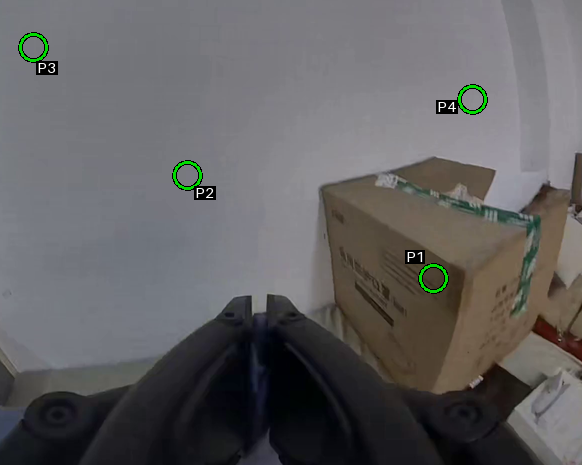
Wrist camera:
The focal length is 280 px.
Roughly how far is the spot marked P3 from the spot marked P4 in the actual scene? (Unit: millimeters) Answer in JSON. {"estimate_mm": 1742}
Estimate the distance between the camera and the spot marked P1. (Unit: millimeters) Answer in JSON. {"estimate_mm": 537}
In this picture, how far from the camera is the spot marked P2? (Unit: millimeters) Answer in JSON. {"estimate_mm": 804}
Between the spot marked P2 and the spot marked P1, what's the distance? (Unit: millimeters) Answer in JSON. {"estimate_mm": 711}
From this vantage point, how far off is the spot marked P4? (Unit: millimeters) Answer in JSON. {"estimate_mm": 1063}
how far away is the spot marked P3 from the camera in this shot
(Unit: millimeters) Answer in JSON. {"estimate_mm": 473}
